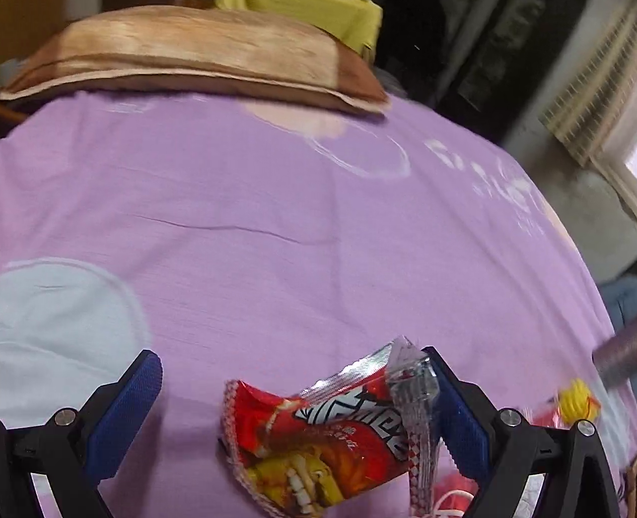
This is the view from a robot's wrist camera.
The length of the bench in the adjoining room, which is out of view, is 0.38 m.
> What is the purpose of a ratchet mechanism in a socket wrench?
It allows the handle to swing back freely while driving the fastener in only one direction.
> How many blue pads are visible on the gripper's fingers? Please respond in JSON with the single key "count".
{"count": 2}
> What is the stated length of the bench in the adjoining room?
The stated length of the bench is 0.38 m.
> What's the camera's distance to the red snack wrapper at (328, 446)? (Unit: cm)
About 9.7 centimetres
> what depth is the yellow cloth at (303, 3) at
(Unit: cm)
About 77.6 centimetres
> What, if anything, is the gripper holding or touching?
A shiny red snack packet
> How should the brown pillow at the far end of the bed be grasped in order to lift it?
It should be pinched firmly by an edge or corner, as its soft body will compress under the grip.
